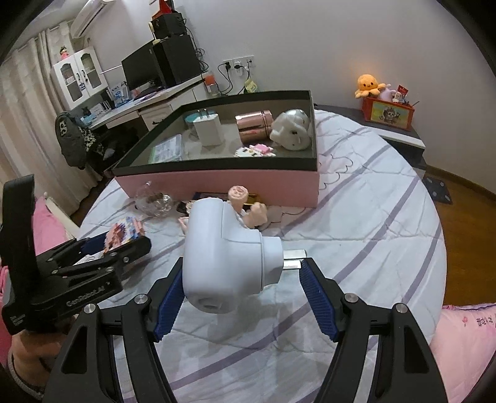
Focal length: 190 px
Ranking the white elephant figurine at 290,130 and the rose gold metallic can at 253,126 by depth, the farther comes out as the rose gold metallic can.
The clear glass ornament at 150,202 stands 29 mm high.
